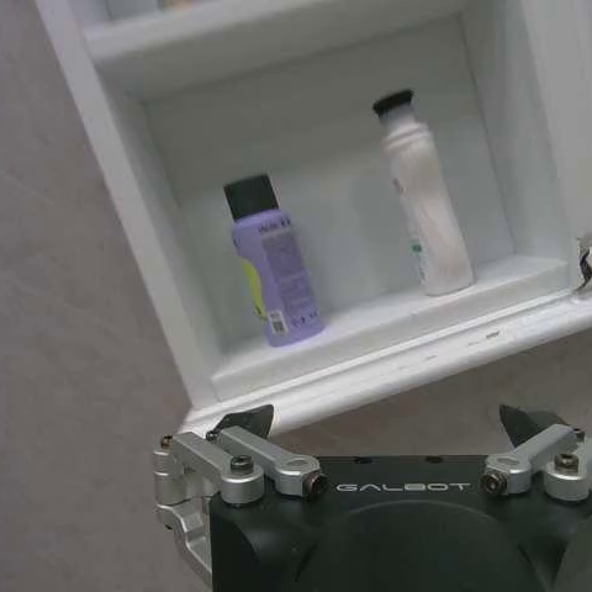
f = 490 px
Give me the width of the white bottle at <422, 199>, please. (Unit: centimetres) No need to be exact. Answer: 3 cm
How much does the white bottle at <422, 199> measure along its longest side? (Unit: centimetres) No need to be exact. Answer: 15 cm
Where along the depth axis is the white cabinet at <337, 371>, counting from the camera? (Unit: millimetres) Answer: 323 mm
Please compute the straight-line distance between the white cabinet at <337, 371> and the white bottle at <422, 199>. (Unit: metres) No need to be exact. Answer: 0.14 m
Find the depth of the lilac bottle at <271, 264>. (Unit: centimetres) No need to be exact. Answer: 33 cm
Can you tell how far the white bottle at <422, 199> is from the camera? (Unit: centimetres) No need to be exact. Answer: 35 cm
